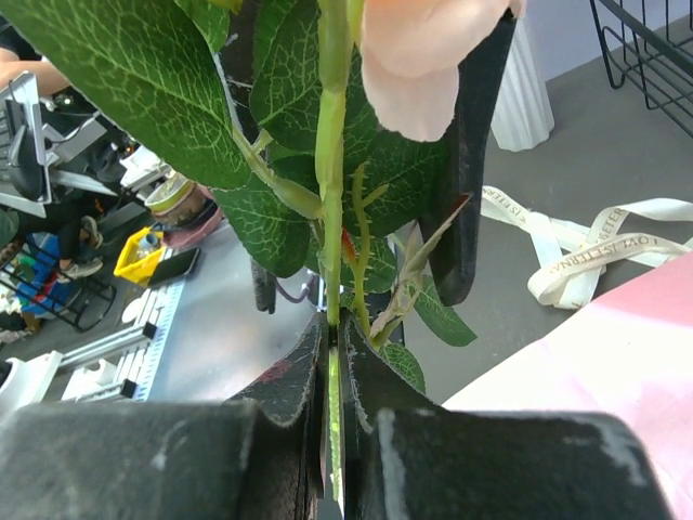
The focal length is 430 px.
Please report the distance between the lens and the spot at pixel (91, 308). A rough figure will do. About 300 cm from the camera.
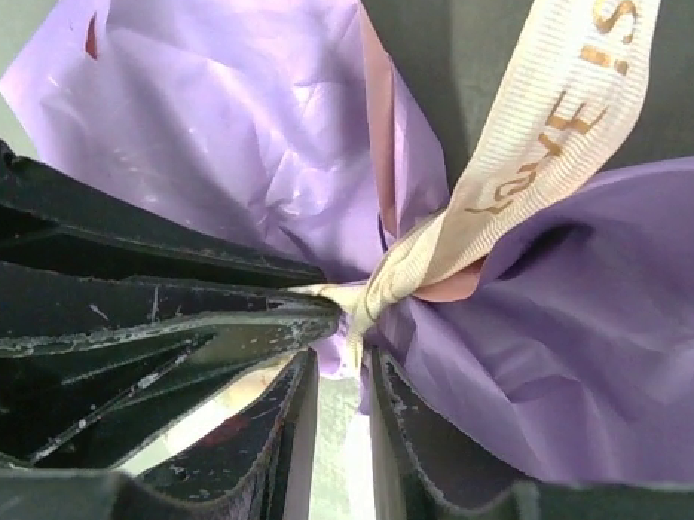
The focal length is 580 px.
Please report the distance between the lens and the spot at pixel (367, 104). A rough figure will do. About 13 cm from the camera.
